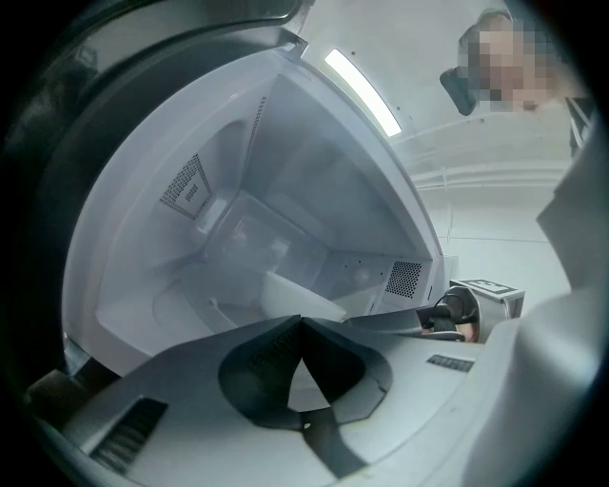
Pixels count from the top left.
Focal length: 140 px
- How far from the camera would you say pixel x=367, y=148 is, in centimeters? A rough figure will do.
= 10
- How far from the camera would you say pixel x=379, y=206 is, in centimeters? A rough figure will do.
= 15
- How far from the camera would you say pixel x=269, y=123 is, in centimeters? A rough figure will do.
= 11
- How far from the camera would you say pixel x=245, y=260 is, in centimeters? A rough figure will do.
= 32
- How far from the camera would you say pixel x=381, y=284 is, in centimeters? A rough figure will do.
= 23
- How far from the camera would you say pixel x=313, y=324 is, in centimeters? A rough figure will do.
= 9
